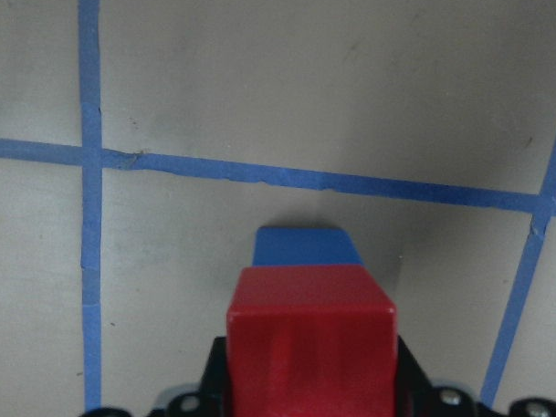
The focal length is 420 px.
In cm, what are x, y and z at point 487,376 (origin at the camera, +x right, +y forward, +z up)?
(12.6, 25.6, -10.1)

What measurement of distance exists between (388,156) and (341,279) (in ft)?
0.282

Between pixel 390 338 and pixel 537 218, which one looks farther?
pixel 537 218

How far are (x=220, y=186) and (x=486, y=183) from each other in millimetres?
138

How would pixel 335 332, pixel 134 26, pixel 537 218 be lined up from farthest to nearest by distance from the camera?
pixel 537 218, pixel 134 26, pixel 335 332

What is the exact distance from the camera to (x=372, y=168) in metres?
0.219

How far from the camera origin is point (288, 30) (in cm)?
20.0

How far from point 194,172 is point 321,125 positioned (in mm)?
69

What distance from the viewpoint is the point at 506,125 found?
0.701 ft

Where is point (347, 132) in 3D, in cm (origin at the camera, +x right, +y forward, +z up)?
(3.5, 21.3, 3.8)

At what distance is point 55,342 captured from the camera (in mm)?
245

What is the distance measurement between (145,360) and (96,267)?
6.3 cm

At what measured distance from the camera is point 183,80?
205 mm

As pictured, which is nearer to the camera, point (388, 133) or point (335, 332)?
point (335, 332)

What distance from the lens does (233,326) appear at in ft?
0.430

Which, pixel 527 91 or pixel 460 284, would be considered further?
pixel 460 284

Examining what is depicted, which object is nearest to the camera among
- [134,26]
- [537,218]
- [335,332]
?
[335,332]

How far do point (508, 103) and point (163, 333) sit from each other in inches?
8.70

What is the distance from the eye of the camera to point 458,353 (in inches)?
9.89

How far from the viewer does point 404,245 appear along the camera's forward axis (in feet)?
0.758

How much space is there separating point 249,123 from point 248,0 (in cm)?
5.6

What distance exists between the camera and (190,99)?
0.681 feet

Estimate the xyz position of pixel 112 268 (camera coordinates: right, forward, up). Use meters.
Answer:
(-0.090, 0.232, -0.033)
